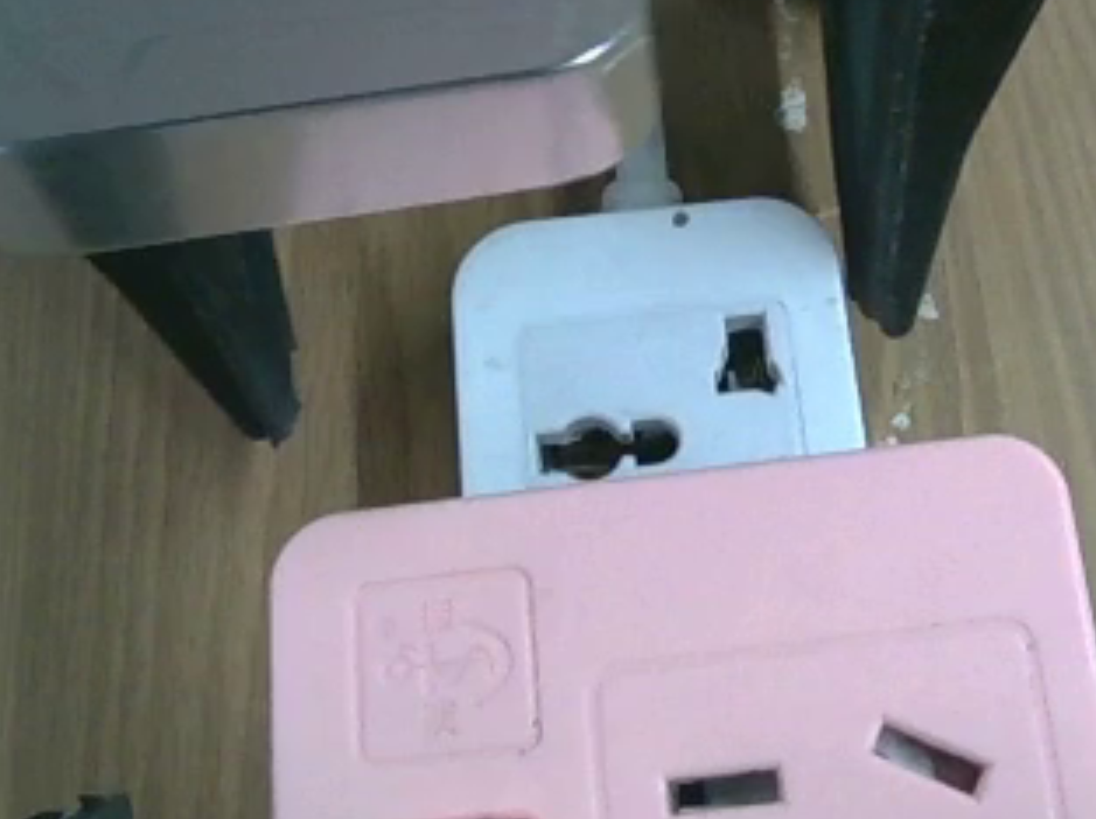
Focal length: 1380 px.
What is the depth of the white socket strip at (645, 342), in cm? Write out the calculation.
Physical size ≈ 4.8 cm
Edge pixels: (457, 364), (846, 319)
Size in pixels = √((846 − 457)² + (364 − 319)²) = 392 px
Depth = focal length × physical size / size in pixels = 1380 × 4.8 / 392 = 16.9 cm
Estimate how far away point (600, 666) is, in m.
0.096
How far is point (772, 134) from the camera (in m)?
0.212
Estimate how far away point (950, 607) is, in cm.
9.6
